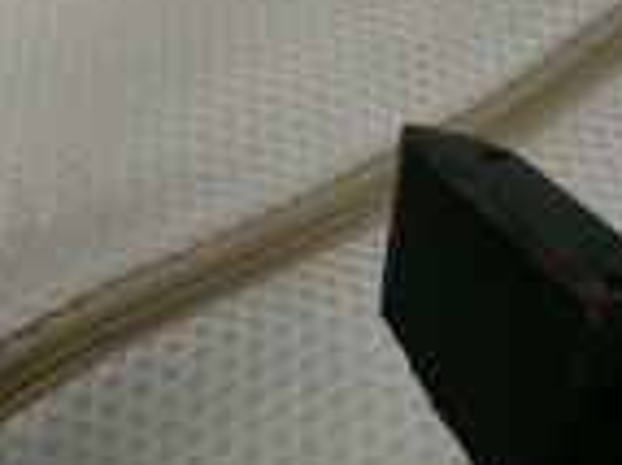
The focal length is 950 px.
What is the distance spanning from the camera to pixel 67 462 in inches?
5.58

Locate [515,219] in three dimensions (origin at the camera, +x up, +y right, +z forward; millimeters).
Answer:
(1, 17, 88)

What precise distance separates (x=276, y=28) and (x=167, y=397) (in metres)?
0.089

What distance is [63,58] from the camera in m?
0.189

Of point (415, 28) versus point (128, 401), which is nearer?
point (128, 401)

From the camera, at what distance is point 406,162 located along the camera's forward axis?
10.1 cm

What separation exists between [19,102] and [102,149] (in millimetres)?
21

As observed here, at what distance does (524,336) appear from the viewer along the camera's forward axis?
0.085m

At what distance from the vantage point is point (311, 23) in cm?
20.8

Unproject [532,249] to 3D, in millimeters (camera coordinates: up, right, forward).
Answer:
(-1, 17, 84)

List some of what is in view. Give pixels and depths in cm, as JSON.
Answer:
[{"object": "zipper", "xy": [371, 180], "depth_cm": 19.0}]

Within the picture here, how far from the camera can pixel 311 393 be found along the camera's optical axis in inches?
6.26

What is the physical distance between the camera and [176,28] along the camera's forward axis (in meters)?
0.201

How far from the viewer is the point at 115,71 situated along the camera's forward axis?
190mm

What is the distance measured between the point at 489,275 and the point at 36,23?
13.4 cm

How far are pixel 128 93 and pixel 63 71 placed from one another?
0.015 metres
